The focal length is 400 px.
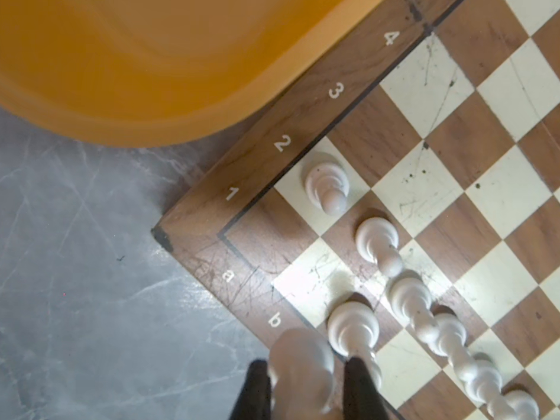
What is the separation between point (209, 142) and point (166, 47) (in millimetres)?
36

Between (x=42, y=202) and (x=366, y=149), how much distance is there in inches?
4.99

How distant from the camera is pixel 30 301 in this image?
177 mm

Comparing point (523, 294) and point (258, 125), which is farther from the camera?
point (523, 294)

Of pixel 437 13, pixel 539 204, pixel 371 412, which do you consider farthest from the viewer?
pixel 539 204

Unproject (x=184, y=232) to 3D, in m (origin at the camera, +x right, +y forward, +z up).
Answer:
(-0.035, 0.150, -0.007)

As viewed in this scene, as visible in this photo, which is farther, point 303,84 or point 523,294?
point 523,294

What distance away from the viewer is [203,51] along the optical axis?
140mm

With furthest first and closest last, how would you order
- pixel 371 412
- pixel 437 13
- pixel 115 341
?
pixel 115 341 → pixel 437 13 → pixel 371 412

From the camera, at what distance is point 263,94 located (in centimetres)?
8.7

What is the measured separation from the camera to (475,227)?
151mm

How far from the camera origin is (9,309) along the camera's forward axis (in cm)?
17.8

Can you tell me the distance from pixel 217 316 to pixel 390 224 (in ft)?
0.276

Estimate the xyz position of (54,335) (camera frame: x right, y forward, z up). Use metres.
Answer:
(-0.094, 0.182, -0.047)

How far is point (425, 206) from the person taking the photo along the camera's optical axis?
0.148m

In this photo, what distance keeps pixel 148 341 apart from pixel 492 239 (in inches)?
5.82

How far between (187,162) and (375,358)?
0.106 metres

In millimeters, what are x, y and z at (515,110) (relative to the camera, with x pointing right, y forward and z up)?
(87, 137, 34)

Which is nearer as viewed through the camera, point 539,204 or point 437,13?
point 437,13

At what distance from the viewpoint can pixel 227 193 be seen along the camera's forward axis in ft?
0.479

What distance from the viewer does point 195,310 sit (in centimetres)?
17.9

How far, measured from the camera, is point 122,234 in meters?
0.168

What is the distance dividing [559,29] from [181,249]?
0.511ft
